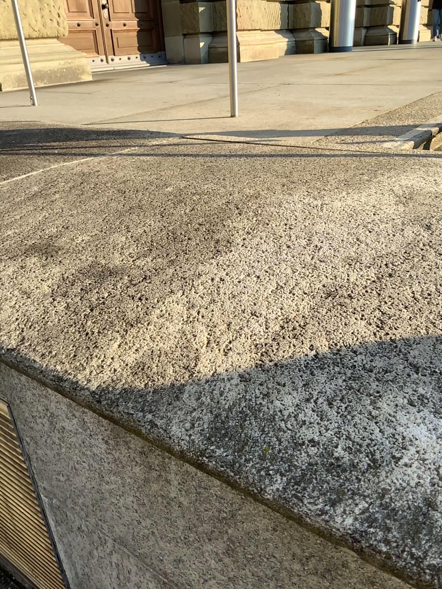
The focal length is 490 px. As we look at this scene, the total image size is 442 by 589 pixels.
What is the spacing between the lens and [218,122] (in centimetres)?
238

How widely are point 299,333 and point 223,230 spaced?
40 centimetres

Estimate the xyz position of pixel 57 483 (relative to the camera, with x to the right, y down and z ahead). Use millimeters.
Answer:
(-367, 441, 1106)

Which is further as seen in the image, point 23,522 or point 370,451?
point 23,522

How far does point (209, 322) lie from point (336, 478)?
30cm

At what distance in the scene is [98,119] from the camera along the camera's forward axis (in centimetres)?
258

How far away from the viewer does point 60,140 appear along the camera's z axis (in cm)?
200

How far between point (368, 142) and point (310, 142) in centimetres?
21

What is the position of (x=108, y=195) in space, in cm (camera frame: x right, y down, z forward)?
(-29, -24, 125)

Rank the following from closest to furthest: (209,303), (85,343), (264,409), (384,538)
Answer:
(384,538) → (264,409) → (85,343) → (209,303)

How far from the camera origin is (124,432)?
811 millimetres

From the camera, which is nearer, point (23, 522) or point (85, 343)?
point (85, 343)

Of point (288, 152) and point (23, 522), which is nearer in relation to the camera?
point (23, 522)

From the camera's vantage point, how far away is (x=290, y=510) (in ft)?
1.48

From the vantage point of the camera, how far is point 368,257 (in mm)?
834

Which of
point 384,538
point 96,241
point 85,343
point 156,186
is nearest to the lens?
point 384,538

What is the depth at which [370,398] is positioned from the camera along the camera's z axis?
54 centimetres

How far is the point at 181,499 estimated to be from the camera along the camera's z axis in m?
0.79

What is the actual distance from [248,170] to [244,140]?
1.59 feet

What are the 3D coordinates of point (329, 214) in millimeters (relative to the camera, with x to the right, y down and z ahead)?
(232, -157, 1039)

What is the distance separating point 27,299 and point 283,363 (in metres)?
0.45

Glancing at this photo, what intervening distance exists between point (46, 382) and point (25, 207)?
2.13 feet

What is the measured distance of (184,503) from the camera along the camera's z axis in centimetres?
79
